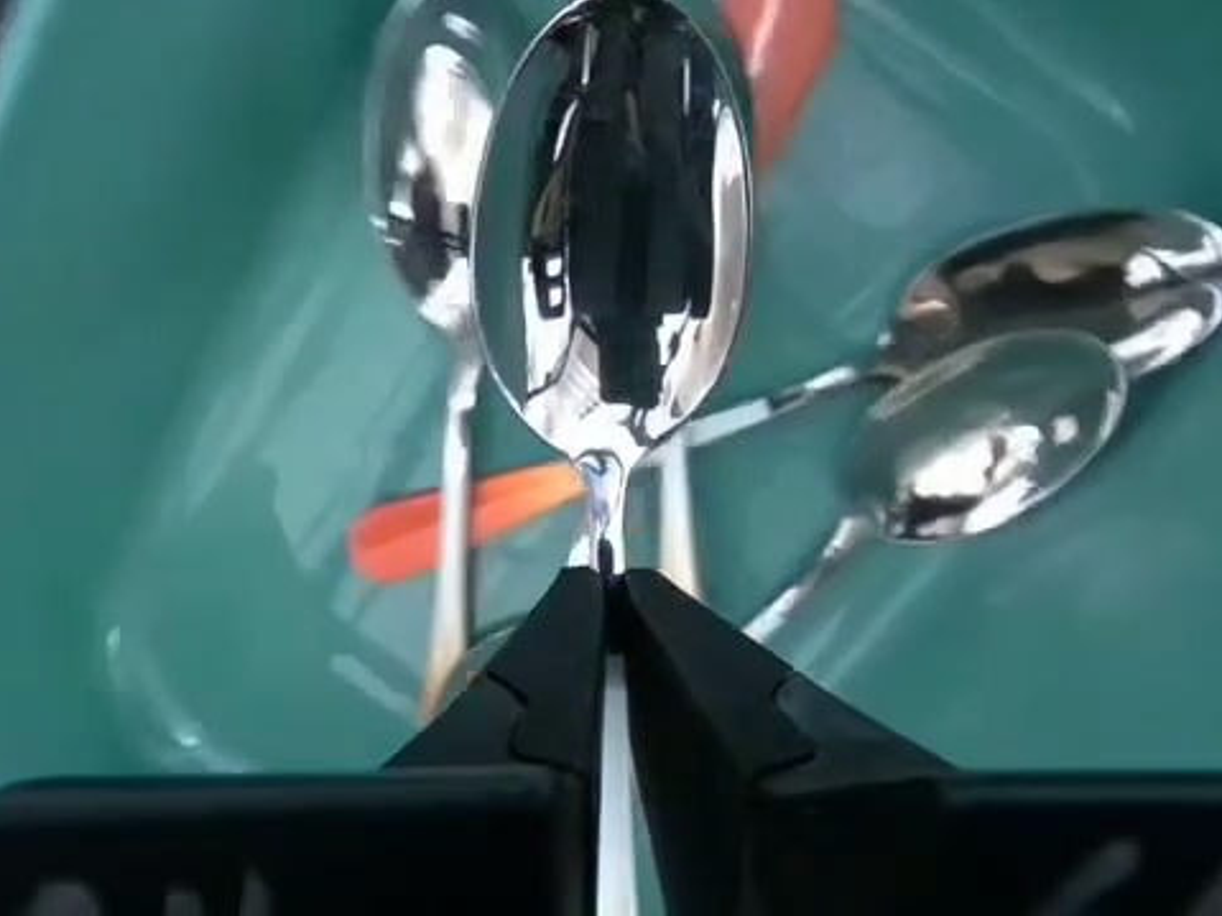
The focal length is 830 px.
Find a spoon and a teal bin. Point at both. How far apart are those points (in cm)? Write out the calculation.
Spoon: pixel (983, 432), depth: about 14.6 cm
Teal bin: pixel (95, 611), depth: about 19.4 cm
Gap in the image plane: about 18.8 cm
Depth gap = 19.4 - 14.6 = 4.8 cm
Distance = sqrt(gap in the image plane^2 + depth gap^2) = sqrt(18.8^2 + 4.8^2) = 19.4 cm
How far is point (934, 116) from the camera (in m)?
0.151
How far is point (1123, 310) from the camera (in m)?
0.141
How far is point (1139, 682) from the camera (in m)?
0.170
